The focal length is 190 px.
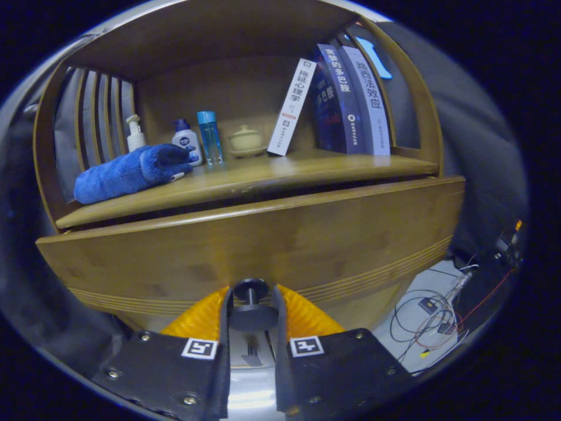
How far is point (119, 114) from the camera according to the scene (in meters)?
0.27

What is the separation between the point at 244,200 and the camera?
15.8 centimetres

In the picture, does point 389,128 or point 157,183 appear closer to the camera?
point 157,183

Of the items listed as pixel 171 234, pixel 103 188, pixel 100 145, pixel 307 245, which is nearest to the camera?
pixel 171 234

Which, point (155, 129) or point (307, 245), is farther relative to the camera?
point (155, 129)

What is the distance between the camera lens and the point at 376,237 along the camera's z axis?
0.514 ft

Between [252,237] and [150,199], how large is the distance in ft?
0.35

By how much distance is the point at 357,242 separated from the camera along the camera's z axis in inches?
6.05

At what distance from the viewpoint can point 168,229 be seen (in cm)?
11.9

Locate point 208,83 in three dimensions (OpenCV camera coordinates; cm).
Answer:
(-17.4, -39.4, 37.5)

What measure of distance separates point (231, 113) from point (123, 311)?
51.9 cm

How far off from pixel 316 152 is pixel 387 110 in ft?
0.58

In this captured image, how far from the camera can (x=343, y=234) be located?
5.79 inches

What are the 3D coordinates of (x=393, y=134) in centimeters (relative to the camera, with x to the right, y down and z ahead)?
(19.8, -14.8, 26.1)

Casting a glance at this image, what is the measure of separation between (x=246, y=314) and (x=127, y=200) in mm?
177

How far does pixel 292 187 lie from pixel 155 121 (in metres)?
0.48

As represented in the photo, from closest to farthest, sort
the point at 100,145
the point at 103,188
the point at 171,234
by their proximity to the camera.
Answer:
the point at 171,234, the point at 103,188, the point at 100,145

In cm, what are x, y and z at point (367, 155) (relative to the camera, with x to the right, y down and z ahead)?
(14.1, -10.0, 27.0)

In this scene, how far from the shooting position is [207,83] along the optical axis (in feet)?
1.23

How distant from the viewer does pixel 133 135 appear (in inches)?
11.96

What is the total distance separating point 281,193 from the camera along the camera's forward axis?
159mm

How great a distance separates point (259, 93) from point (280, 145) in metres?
0.25

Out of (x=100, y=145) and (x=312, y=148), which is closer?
(x=100, y=145)
